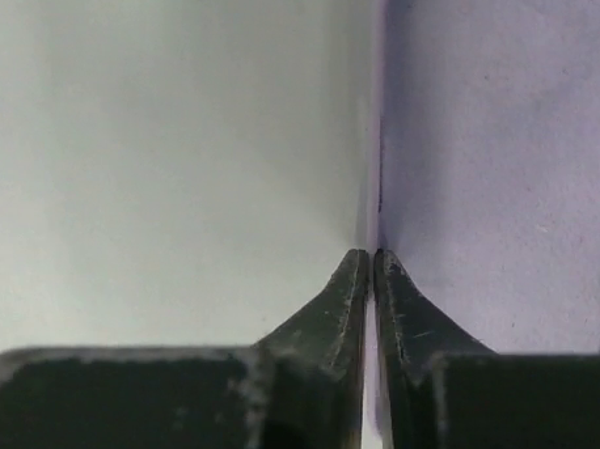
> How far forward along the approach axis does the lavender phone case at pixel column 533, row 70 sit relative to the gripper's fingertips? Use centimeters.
~2.9cm.
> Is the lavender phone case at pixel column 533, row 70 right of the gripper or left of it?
Right.
